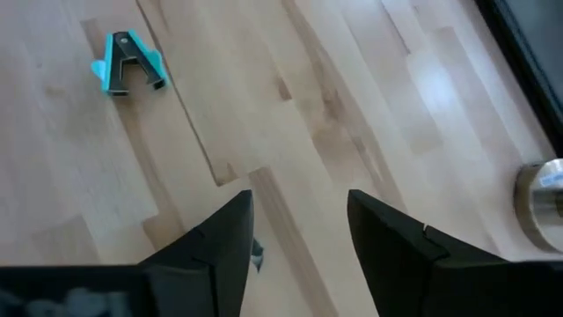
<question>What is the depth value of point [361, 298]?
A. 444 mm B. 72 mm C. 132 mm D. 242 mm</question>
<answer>D</answer>
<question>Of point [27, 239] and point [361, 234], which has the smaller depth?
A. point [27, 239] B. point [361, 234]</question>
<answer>B</answer>
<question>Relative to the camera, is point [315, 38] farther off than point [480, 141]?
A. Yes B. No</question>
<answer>B</answer>
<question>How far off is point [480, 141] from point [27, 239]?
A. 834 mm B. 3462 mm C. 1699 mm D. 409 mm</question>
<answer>D</answer>
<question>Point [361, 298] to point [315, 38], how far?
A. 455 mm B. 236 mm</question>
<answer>B</answer>
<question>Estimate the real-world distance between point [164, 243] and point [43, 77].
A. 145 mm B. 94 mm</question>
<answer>A</answer>
